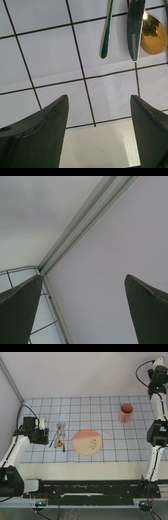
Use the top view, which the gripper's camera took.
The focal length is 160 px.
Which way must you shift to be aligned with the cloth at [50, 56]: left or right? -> left
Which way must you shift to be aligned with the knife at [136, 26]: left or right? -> right
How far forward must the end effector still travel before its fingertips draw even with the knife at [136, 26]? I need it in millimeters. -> 110 mm
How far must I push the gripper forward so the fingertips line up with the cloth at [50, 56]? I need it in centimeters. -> 9.7 cm
